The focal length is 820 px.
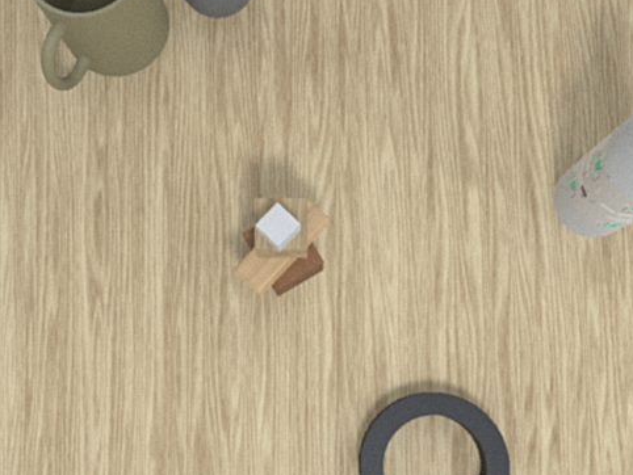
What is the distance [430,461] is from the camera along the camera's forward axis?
2.036ft

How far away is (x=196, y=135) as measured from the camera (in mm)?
668

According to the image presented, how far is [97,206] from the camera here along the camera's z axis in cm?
65.6

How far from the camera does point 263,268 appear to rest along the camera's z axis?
573mm

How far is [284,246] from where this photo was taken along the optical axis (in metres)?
0.538

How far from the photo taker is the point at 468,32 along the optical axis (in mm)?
685

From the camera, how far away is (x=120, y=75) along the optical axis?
0.674 metres

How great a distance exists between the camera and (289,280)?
0.601m

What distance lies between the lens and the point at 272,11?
0.688 metres

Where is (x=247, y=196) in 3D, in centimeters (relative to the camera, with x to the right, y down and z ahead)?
(-5.5, -3.3, 65.9)
